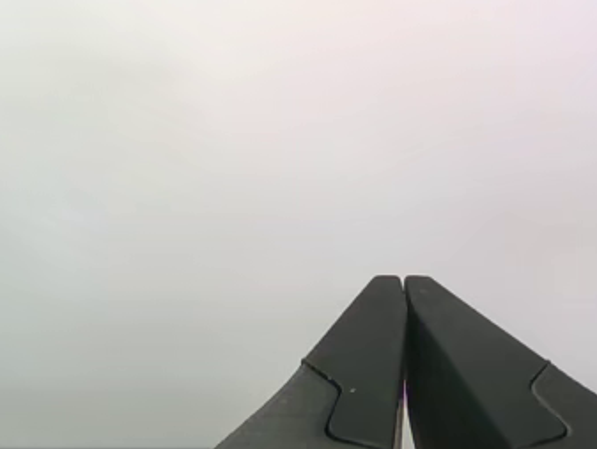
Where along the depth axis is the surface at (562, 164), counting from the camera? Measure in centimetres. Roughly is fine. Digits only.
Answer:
88
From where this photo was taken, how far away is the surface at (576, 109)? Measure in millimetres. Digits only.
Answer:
853
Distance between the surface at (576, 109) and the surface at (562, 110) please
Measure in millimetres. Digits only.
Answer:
18
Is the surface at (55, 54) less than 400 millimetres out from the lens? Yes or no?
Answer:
No
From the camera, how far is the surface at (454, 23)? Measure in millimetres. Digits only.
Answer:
829
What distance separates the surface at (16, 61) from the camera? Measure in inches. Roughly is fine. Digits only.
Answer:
34
